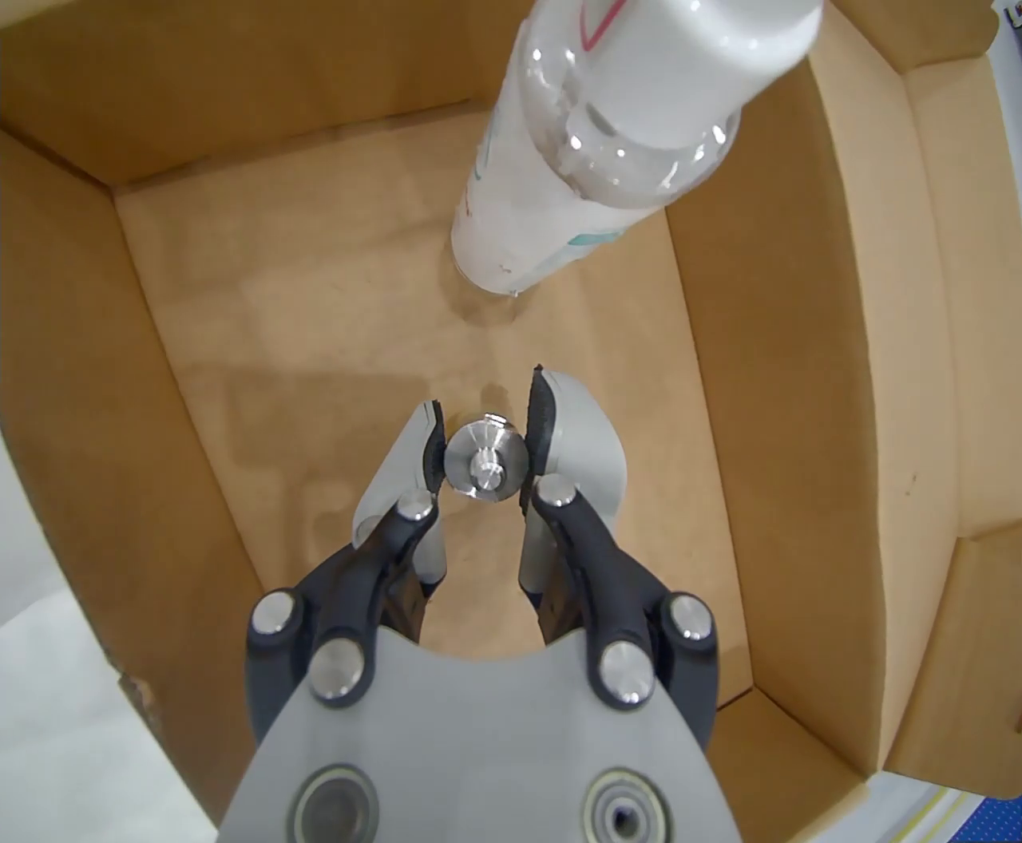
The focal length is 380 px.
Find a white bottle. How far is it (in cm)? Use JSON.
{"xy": [590, 126], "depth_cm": 5.5}
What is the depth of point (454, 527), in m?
0.16
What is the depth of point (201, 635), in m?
0.11
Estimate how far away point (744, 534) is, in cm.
17.9
